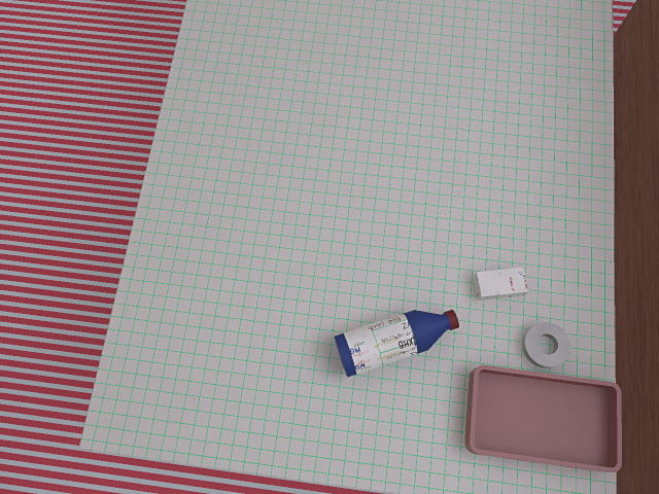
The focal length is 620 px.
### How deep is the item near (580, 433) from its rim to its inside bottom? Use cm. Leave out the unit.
3.2

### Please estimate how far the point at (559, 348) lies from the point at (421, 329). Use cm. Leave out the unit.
22.3

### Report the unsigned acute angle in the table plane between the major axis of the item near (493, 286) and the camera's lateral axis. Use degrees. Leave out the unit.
6

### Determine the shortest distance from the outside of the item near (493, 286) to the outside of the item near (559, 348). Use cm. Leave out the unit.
5.0

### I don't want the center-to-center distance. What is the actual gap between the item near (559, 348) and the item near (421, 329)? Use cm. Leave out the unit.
10.6

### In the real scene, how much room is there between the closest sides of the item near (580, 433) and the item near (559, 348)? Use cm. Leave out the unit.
1.3

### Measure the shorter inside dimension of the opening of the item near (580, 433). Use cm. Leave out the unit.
11.5

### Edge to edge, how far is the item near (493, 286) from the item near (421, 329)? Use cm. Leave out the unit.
5.3

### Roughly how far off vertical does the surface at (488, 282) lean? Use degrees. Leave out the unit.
90

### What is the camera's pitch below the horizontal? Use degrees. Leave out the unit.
72

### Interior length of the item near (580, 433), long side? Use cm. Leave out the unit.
20.4

